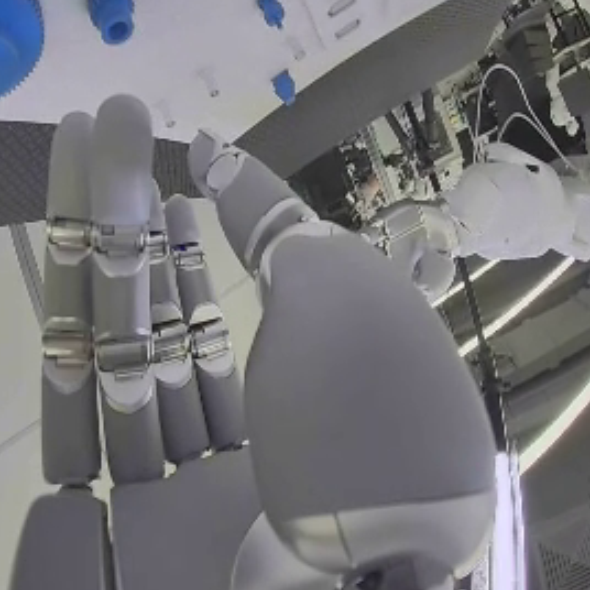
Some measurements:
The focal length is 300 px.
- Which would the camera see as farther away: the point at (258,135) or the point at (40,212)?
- The point at (258,135) lies farther out.
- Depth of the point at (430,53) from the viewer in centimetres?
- Around 39.5 cm.
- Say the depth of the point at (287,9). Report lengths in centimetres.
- Estimated at 18.0 cm.
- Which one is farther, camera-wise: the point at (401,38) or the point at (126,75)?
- Farther: the point at (401,38)
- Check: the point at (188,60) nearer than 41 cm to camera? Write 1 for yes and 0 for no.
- 1
